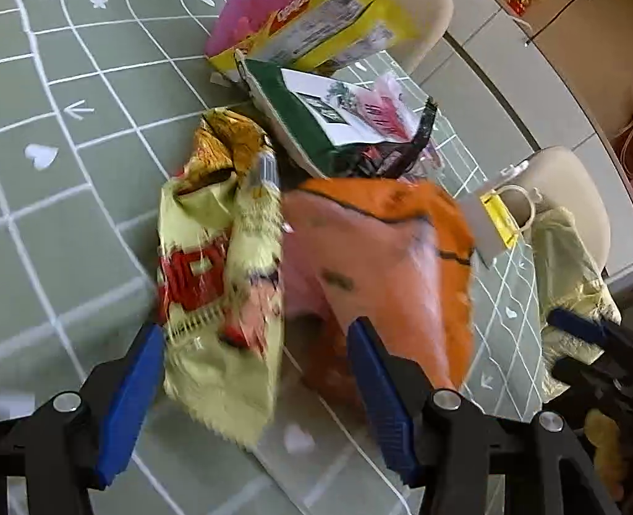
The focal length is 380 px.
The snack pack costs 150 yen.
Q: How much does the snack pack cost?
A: 150 yen
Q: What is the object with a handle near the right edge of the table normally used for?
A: Holding drinks
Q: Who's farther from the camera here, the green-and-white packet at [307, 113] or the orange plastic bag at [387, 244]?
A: The green-and-white packet
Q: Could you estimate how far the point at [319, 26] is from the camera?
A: 168 mm
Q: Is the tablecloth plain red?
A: No, it is grey-green with white lines and hearts.
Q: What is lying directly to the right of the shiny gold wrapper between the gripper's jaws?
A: An orange plastic bag is lying next to it.
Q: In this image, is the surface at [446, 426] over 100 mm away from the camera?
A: No
